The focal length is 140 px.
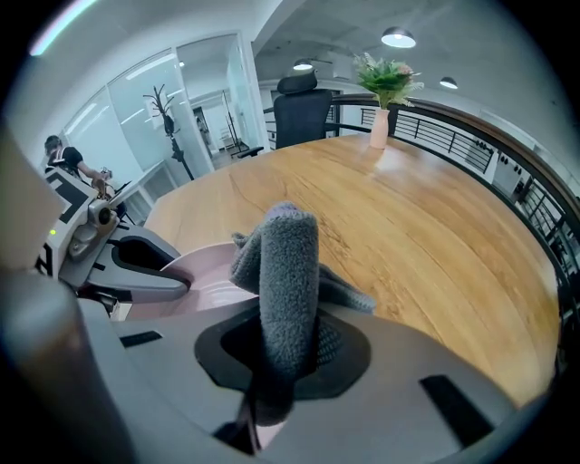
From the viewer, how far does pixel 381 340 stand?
0.139 ft

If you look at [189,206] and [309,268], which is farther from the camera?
[189,206]

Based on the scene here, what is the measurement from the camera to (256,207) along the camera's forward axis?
8.73 inches

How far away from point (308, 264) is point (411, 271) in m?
0.14

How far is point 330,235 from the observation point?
166 millimetres

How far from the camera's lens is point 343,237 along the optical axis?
0.16 metres

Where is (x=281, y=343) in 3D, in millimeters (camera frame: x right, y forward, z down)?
(-5, 60, 61)

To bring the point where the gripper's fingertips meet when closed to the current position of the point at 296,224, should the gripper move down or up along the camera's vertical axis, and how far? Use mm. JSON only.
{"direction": "up", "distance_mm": 55}

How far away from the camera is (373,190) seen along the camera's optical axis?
0.716 ft

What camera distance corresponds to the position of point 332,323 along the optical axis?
61 millimetres

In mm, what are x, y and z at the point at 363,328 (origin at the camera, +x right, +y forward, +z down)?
(36, 53, 49)

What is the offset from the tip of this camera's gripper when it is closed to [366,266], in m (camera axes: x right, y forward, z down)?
(0.088, 0.025, -0.012)

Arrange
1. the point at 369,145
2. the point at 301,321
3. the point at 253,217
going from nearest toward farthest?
the point at 301,321, the point at 253,217, the point at 369,145

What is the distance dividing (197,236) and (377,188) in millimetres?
322

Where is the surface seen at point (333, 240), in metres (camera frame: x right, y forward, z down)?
(0.052, 0.160, 0.014)

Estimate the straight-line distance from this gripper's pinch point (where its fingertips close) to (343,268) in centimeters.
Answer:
7.0

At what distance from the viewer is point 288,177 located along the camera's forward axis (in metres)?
0.28

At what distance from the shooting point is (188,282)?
4.95 inches

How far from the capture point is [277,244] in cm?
6.8

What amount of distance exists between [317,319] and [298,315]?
15mm

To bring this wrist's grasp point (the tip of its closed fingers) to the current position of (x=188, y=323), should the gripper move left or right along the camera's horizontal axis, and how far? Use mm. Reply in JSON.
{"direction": "left", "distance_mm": 42}

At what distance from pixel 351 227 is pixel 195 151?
2593 millimetres

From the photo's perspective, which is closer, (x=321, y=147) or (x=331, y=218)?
(x=331, y=218)

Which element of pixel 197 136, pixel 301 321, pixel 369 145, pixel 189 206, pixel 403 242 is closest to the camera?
pixel 301 321

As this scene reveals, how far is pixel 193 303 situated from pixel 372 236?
0.22 metres

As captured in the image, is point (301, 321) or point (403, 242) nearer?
point (301, 321)

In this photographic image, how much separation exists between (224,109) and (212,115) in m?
0.41
